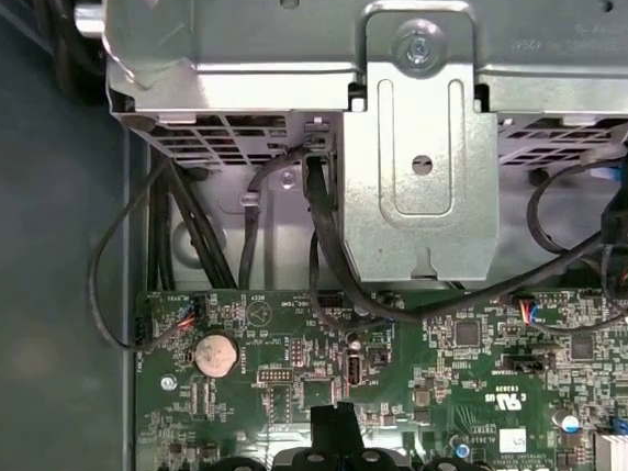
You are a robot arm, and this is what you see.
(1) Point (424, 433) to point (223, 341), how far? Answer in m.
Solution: Around 0.108 metres
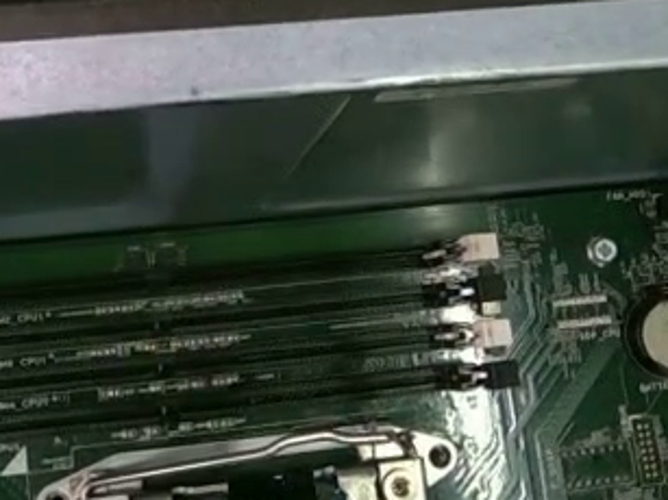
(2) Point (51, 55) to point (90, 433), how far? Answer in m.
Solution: Around 0.156 metres
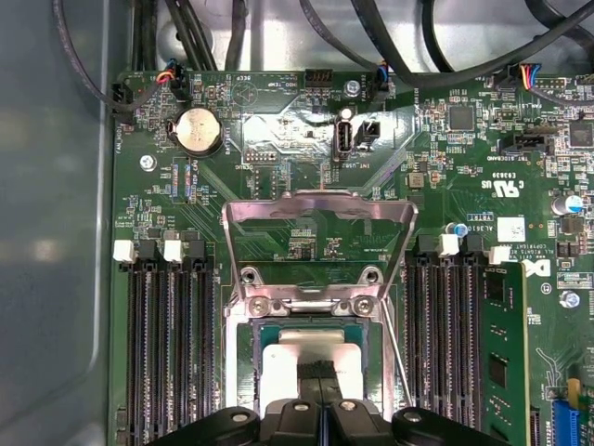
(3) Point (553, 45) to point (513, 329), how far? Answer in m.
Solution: Around 0.149 metres
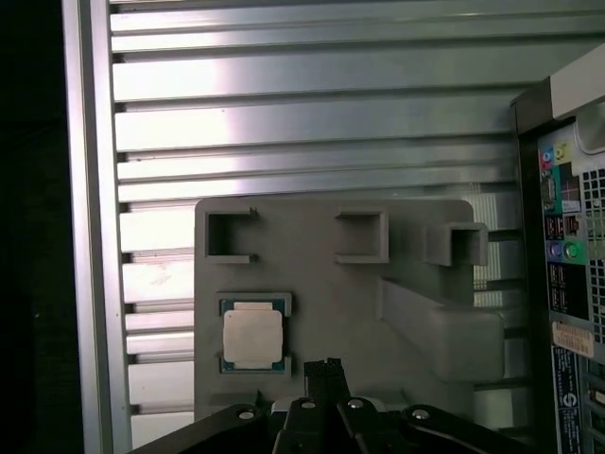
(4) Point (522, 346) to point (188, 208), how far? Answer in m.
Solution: Around 0.289 metres
